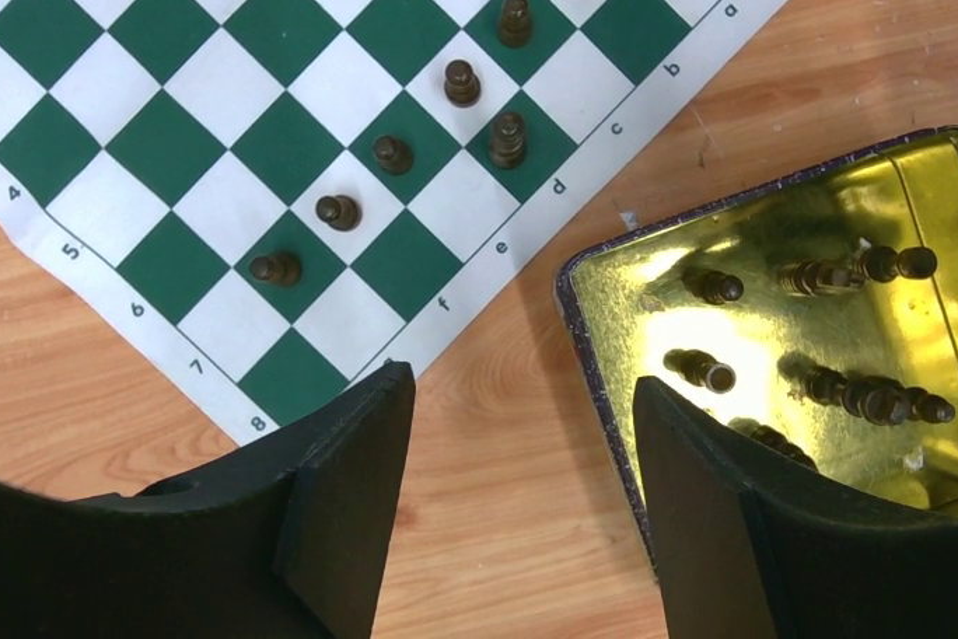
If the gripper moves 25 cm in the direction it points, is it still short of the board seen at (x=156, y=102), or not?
nope
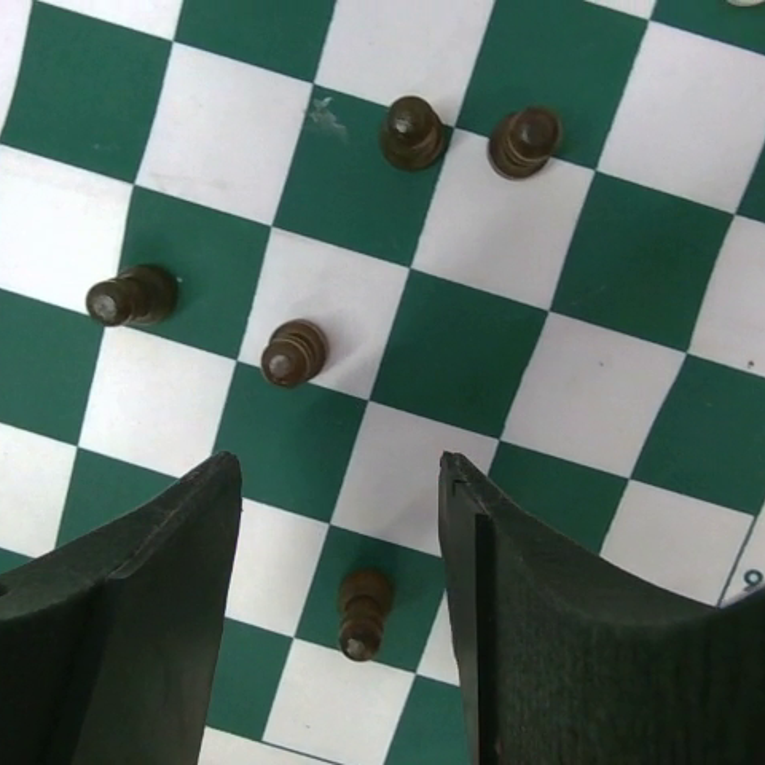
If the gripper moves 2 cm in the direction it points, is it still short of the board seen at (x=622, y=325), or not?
yep
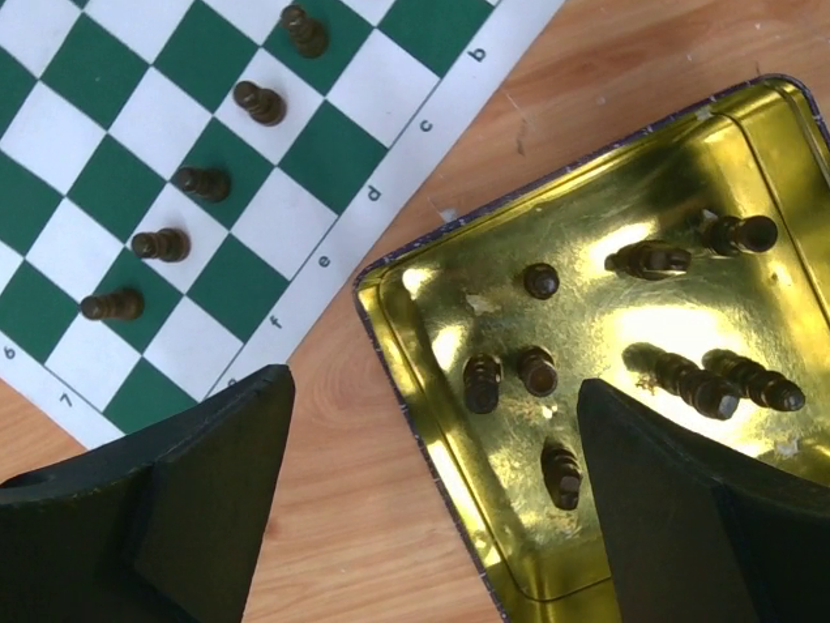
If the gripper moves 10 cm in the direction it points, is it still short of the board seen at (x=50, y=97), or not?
yep
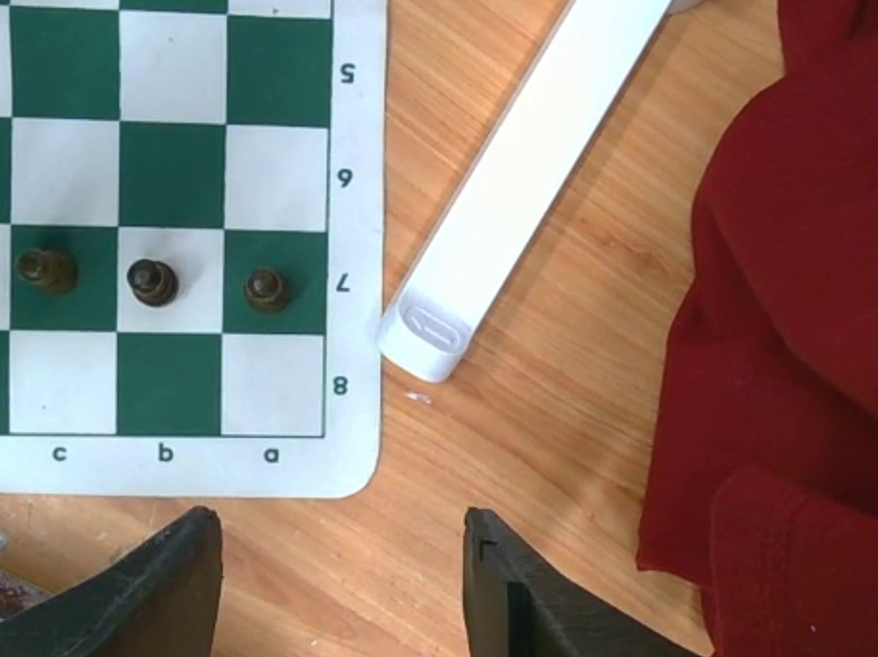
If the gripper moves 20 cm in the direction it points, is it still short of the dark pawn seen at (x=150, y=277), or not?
nope
